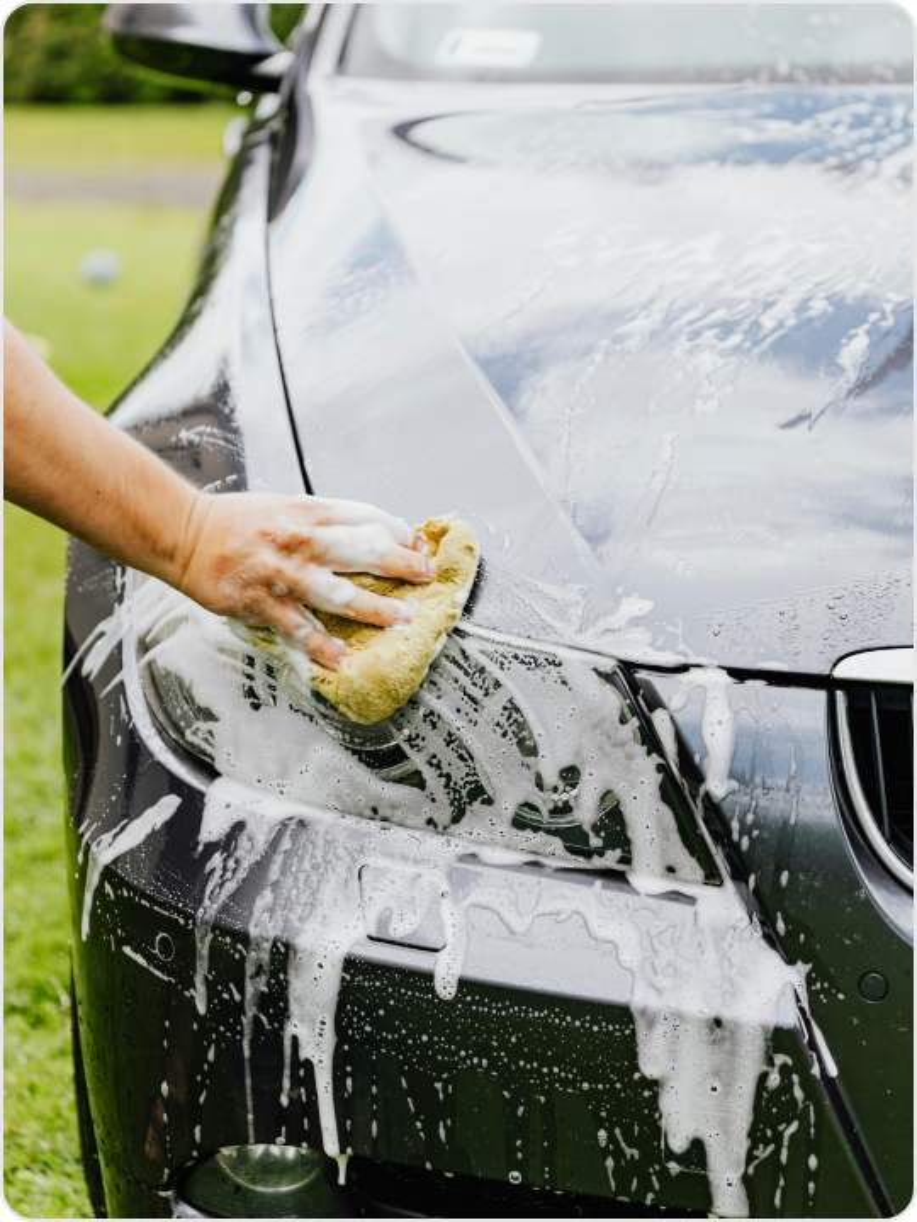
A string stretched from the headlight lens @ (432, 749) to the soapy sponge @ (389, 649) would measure 0.08 meters.
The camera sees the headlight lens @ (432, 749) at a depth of 1.29 meters.
